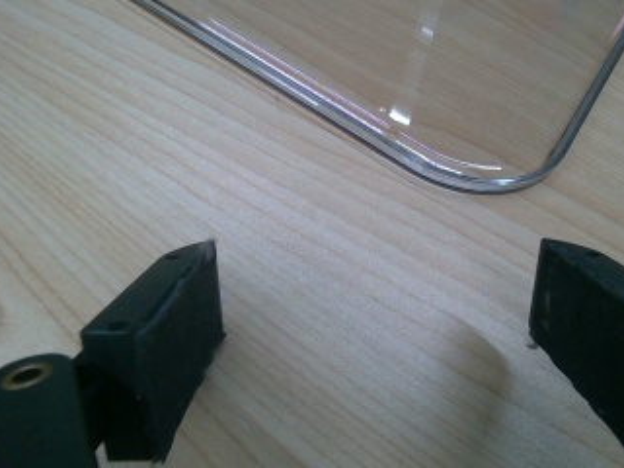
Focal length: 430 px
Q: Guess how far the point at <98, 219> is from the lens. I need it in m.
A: 0.119 meters
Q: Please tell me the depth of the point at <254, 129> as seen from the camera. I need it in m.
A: 0.141 meters
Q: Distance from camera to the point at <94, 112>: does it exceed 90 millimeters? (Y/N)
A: Y
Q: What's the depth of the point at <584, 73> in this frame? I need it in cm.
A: 17.6 centimeters
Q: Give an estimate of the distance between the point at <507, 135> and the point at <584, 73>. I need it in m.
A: 0.062 meters
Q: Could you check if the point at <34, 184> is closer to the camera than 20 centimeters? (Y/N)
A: Y
